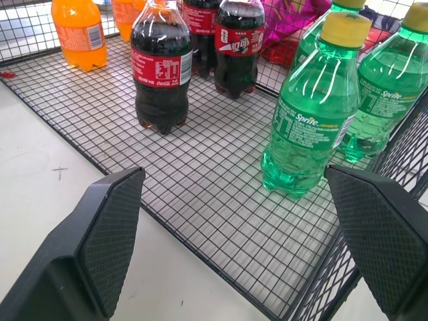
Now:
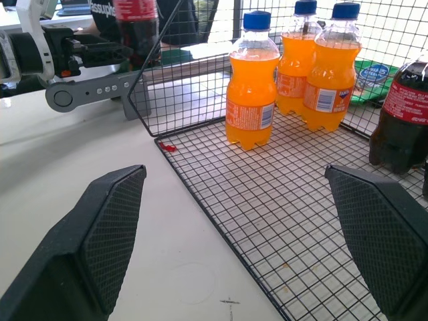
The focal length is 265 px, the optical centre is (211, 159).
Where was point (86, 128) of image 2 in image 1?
out of view
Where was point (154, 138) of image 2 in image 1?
out of view
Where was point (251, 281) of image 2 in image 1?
[77, 158]
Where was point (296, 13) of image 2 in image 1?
out of view
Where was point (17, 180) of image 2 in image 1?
out of view
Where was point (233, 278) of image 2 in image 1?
[62, 159]
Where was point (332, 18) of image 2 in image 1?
out of view
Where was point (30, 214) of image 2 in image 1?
out of view
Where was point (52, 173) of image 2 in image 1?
out of view
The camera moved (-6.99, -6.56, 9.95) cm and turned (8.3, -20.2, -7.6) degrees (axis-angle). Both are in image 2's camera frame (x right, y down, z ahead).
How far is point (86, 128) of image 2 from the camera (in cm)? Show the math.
Same point in image 1: out of view, so can't triangulate
Estimated depth ≈ 41.2 cm
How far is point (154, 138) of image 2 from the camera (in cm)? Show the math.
Same point in image 1: out of view, so can't triangulate
Estimated depth ≈ 38.0 cm
